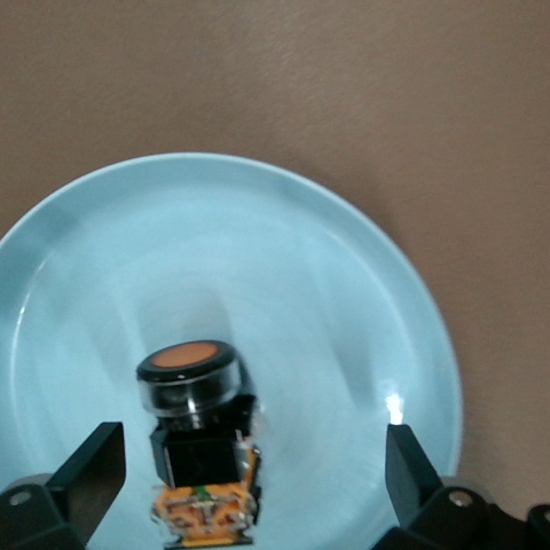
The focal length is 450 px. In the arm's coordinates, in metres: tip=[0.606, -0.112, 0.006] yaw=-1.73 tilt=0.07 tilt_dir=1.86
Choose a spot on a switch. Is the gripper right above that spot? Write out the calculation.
Switch: pixel (201, 440)
Spot straight below the gripper: (255, 447)
Error right in the image ~ -0.017 m
Error up in the image ~ 0.009 m
Image right, in the arm's axes = (cos(yaw), sin(yaw)) = (cos(-1.73), sin(-1.73)) = (-0.159, -0.987)
Image up, in the arm's axes = (-sin(yaw), cos(yaw)) = (0.987, -0.159)
Move = error right * image right + error up * image up = -0.017 * (-0.159, -0.987) + 0.009 * (0.987, -0.159) = (0.012, 0.015) m
New position = tip + move = (0.606, -0.112) + (0.012, 0.015) = (0.618, -0.097) m
Distance to move = sqrt(0.012**2 + 0.015**2) = 0.019 m
Lined up (within 0.02 m)? 0.019 < 0.02, so yes
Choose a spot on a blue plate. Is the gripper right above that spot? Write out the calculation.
Blue plate: pixel (258, 253)
Spot straight below the gripper: (255, 447)
Error right in the image ~ 0.002 m
Error up in the image ~ 0.071 m
Image right, in the arm's axes = (cos(yaw), sin(yaw)) = (cos(-1.73), sin(-1.73)) = (-0.159, -0.987)
Image up, in the arm's axes = (-sin(yaw), cos(yaw)) = (0.987, -0.159)
Move = error right * image right + error up * image up = 0.002 * (-0.159, -0.987) + 0.071 * (0.987, -0.159) = (0.070, -0.013) m
New position = tip + move = (0.606, -0.112) + (0.070, -0.013) = (0.676, -0.125) m
Distance to move = sqrt(0.070**2 + (-0.013)**2) = 0.071 m
Lined up (within 0.02 m)? 0.071 >= 0.02, so no
